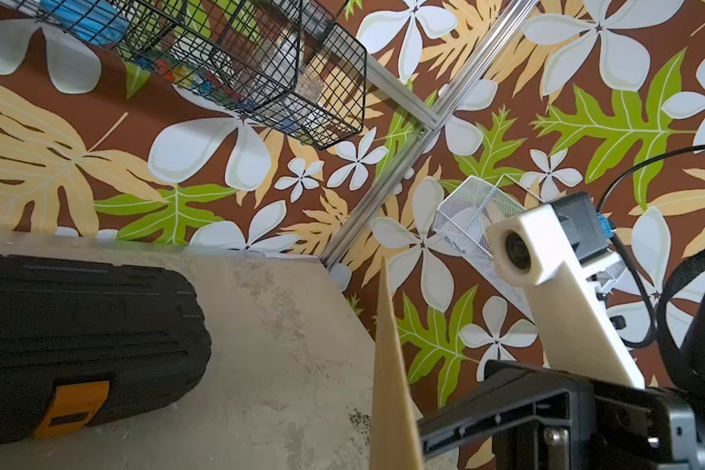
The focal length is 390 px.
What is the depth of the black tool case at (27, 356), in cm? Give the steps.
Actual size ≈ 13.7 cm
Edge pixels: (27, 256), (27, 438)
Size in pixels = 438 − 256 = 182 px
Distance = focal length × actual size / size in pixels = 390 × 13.7 / 182 = 29.4 cm
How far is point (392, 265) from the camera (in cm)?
82.6
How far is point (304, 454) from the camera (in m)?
0.46
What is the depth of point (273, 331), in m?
0.57
